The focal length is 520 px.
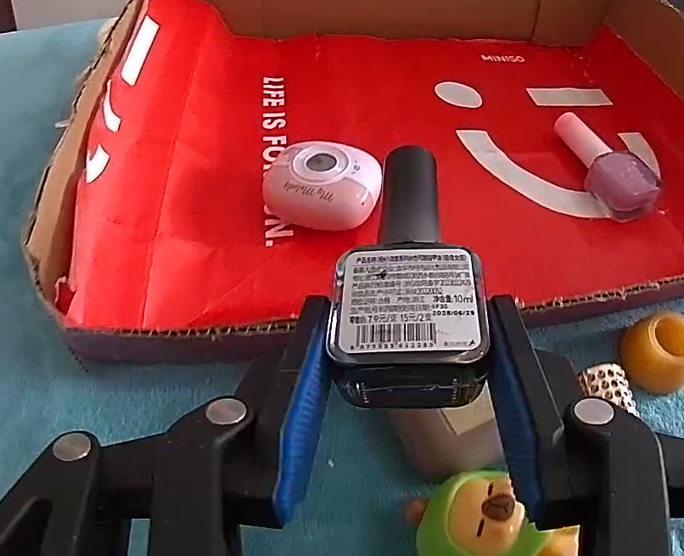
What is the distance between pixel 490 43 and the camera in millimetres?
367

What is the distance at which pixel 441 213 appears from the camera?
0.25 meters

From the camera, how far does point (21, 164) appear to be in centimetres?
25.9

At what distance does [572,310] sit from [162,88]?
0.23m

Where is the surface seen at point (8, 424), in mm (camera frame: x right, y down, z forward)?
(-130, 63, 169)

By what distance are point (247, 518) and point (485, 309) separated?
0.07 m

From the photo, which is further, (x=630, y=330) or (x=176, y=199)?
(x=176, y=199)

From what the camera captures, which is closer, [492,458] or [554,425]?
[554,425]

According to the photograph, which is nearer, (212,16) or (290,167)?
(290,167)

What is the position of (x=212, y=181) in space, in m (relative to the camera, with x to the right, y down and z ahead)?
(-0.064, -0.046, 0.250)

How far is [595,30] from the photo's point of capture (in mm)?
364

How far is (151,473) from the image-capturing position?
7.6 centimetres

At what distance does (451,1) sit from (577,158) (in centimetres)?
15.8

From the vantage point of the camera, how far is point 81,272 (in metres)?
0.17

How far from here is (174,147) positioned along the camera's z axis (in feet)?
0.80

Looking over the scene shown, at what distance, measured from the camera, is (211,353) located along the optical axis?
17.9cm

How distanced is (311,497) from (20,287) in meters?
0.15

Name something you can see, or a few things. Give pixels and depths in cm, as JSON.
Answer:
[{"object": "box", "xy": [581, 27], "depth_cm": 36.1}]
